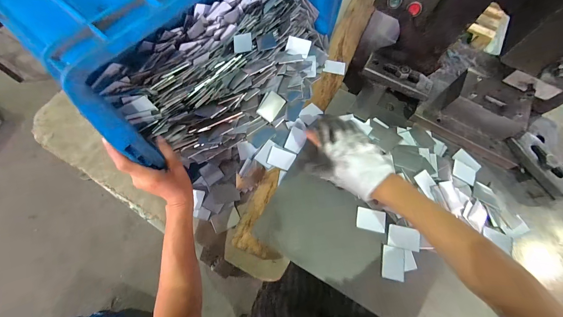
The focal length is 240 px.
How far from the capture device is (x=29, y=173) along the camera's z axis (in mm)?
1471

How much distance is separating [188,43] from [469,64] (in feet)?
2.511

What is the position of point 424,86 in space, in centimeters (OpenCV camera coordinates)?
(27.9, -14.1, 47.6)

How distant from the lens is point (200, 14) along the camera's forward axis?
0.423 meters

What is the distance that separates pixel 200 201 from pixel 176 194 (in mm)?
97

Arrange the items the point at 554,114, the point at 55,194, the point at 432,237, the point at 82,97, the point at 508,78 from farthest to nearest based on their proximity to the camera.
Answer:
the point at 554,114
the point at 55,194
the point at 508,78
the point at 432,237
the point at 82,97

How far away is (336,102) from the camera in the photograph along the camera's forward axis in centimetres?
50.9

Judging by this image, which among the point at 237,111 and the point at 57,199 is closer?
the point at 237,111

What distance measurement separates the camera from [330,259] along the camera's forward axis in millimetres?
381

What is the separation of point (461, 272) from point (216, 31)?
0.520 m

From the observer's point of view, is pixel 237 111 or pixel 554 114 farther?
pixel 554 114

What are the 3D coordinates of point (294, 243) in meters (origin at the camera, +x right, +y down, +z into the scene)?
(0.021, 0.137, 0.390)

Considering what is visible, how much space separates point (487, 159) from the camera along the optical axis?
0.468m

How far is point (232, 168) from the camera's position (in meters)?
0.470

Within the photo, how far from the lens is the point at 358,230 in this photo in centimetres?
39.9

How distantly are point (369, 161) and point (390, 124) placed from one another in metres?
0.172

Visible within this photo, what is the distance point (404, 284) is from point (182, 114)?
455 millimetres

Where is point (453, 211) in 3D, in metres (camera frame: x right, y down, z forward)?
(0.284, 0.087, 0.401)

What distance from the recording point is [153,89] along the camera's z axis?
0.393 meters

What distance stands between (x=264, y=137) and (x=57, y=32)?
1.025ft

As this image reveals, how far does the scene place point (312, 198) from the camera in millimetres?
411

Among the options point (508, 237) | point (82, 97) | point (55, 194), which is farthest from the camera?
point (55, 194)

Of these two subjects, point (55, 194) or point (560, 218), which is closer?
point (560, 218)
